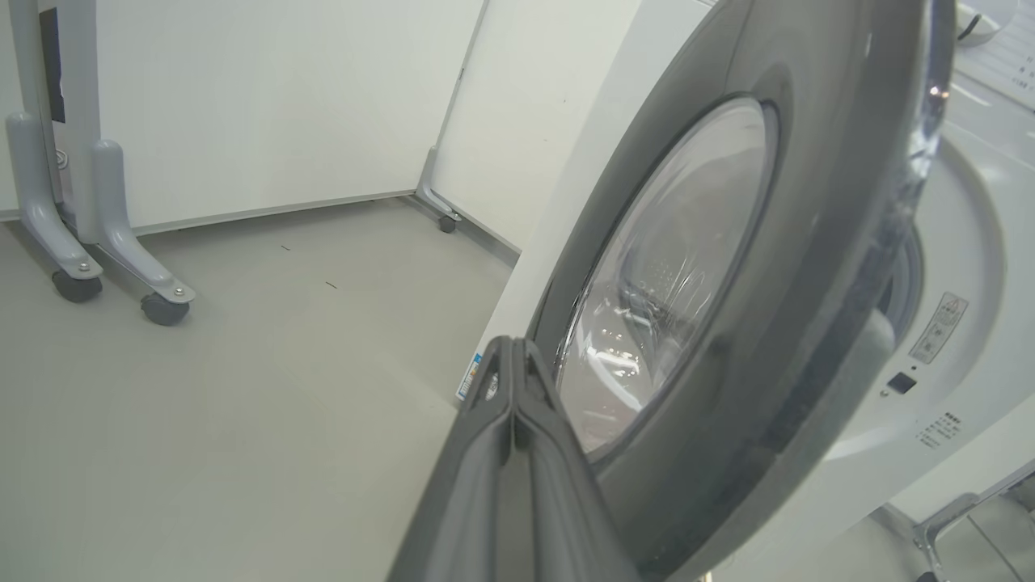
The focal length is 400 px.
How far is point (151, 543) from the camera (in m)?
0.35
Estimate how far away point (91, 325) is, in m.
0.46
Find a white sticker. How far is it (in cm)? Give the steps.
Location: (947, 318)
Endpoints: (920, 360), (958, 296)
Size in pixels = sqrt((958 - 920)**2 + (360 - 296)**2) = 74 px
Actual size ~ 7.5 cm
Depth = focal length * actual size / size in pixels = 400 * 7.5 / 74 = 40.5 cm
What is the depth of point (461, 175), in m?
1.23
